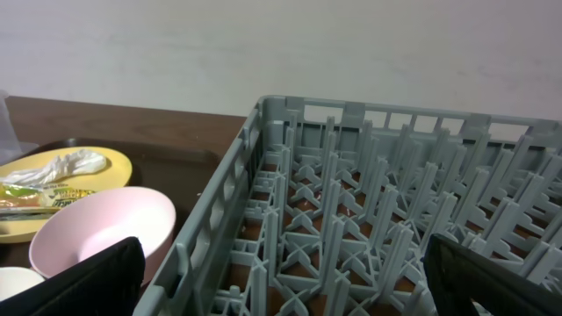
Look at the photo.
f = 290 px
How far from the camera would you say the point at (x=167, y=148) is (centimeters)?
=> About 46.8 centimeters from the camera.
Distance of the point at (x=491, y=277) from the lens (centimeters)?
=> It's roughly 6.7 centimeters from the lens.
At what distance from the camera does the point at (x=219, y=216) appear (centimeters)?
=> Around 26.0 centimeters.
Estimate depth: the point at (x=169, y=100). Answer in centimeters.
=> About 62.4 centimeters.
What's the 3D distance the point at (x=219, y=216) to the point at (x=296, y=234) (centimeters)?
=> About 9.5 centimeters.
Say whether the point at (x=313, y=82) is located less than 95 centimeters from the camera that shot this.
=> yes
